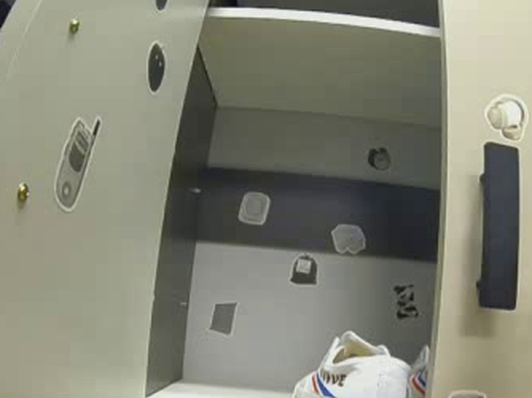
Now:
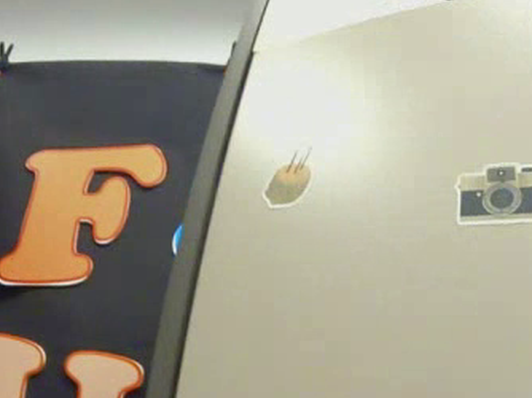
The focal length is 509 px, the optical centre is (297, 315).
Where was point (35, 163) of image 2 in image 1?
hidden
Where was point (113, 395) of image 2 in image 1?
hidden
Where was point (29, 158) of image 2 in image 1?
hidden
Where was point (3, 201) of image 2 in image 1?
out of view
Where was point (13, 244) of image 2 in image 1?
hidden
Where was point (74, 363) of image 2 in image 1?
hidden
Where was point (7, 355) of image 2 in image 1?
hidden
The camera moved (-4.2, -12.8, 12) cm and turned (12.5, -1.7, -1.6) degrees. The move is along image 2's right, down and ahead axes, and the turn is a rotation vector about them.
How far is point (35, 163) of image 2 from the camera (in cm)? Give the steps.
Match in image 1: hidden, so can't triangulate
Estimated depth: about 79.4 cm
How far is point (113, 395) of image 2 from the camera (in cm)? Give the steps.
Match in image 1: hidden, so can't triangulate
Estimated depth: about 75.6 cm
